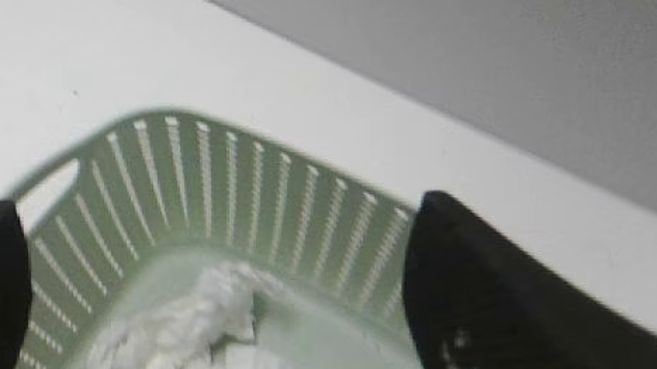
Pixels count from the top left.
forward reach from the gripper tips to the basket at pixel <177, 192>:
13.5 centimetres
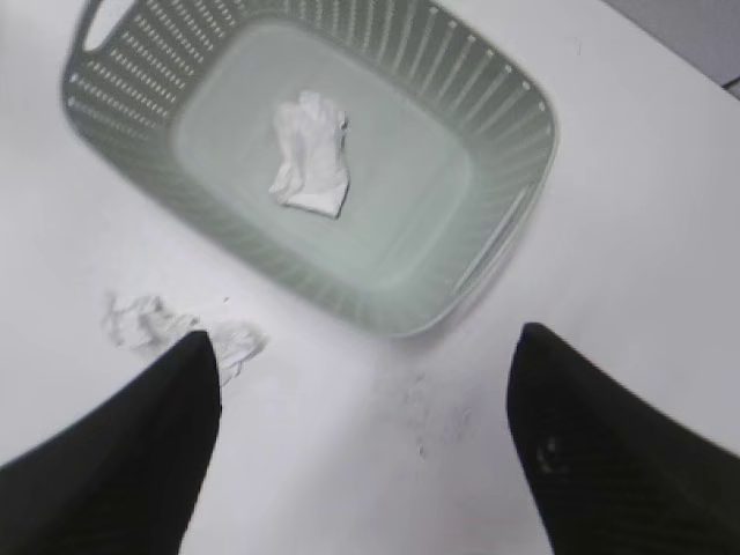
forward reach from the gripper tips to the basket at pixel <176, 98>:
23.3 centimetres
